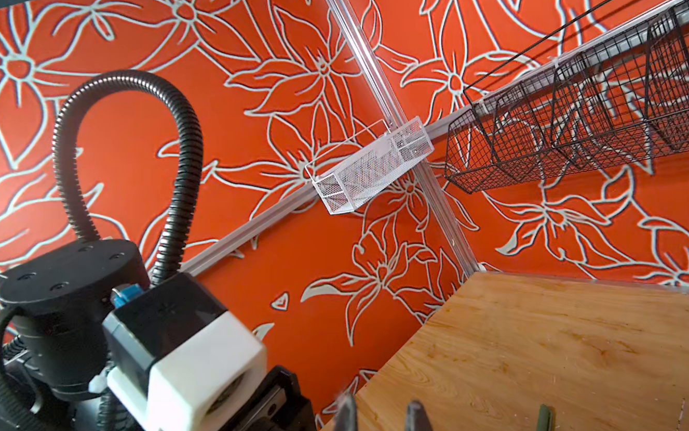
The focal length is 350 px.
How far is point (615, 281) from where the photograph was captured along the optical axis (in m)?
0.629

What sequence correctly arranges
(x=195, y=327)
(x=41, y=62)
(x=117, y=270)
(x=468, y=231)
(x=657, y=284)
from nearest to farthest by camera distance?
(x=195, y=327), (x=117, y=270), (x=657, y=284), (x=41, y=62), (x=468, y=231)

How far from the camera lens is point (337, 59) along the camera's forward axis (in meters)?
0.899

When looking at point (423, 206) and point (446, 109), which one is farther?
point (423, 206)

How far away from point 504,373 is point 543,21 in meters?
0.551

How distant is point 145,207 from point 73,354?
0.598 metres

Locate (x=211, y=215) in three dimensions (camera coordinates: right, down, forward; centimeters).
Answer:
(-27.1, 0.1, 76.1)

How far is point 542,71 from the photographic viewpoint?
1.731 feet

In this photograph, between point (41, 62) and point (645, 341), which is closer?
point (645, 341)

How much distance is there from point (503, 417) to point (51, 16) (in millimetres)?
1002

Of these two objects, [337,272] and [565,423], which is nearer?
[565,423]

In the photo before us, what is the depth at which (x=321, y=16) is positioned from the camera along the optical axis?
0.893 m

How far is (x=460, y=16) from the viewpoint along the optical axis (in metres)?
0.643

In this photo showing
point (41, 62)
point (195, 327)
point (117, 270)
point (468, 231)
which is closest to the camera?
point (195, 327)

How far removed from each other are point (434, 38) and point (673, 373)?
2.180ft

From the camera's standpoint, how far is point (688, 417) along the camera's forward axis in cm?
36.4

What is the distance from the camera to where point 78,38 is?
0.701m

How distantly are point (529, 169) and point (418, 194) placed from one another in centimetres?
34.5

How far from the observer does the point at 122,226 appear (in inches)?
27.71

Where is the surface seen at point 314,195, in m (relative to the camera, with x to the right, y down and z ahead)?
(-0.066, -0.043, 0.836)

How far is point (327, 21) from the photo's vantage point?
2.946 ft

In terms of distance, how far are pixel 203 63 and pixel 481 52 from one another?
0.568 metres

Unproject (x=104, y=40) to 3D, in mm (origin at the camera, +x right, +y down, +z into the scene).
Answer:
(-444, -306, 716)
